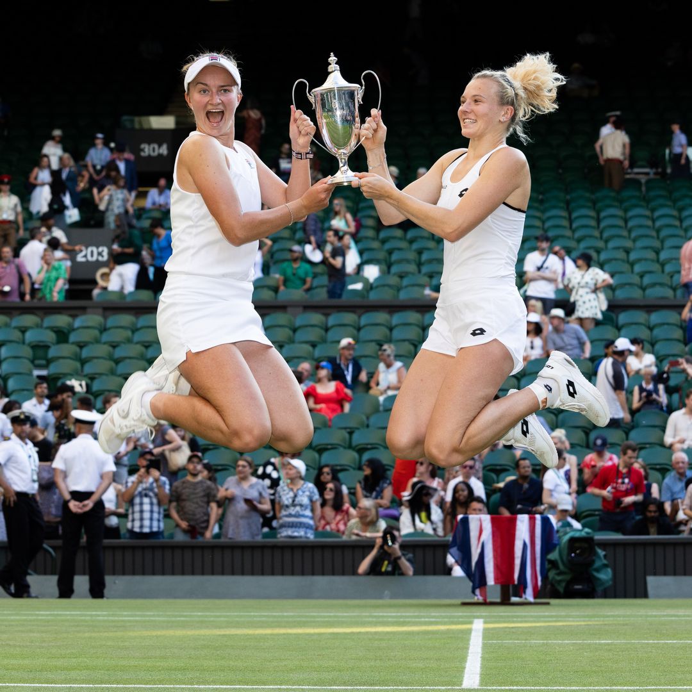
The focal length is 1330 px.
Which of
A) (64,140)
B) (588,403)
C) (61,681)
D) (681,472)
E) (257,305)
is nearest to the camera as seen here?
(61,681)

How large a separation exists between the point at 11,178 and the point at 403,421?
1669 centimetres

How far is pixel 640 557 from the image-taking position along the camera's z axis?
1329 centimetres

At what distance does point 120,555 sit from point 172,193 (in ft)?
26.2

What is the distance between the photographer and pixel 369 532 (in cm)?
1325

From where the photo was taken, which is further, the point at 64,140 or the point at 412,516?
the point at 64,140

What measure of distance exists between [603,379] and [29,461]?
636 centimetres

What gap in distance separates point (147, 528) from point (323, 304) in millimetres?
4920

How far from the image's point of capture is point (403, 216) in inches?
254

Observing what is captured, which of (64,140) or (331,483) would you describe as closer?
(331,483)

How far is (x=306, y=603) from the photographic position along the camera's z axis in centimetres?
1223

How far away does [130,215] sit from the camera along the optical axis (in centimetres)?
1950

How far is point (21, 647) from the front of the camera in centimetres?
720

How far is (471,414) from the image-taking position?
6.23 m

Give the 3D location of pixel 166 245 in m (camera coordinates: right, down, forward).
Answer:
(-2.40, -1.35, 17.86)

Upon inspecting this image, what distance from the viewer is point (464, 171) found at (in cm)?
648

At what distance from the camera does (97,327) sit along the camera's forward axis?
1745cm

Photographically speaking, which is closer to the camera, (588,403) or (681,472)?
(588,403)

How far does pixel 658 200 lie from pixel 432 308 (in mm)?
5601

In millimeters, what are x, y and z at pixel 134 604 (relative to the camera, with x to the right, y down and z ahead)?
(-1864, 2282, 11773)

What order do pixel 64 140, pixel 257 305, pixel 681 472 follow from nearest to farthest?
1. pixel 681 472
2. pixel 257 305
3. pixel 64 140

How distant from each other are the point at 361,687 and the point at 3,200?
1443 cm

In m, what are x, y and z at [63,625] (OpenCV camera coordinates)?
(-1.88, 1.86, 8.88)
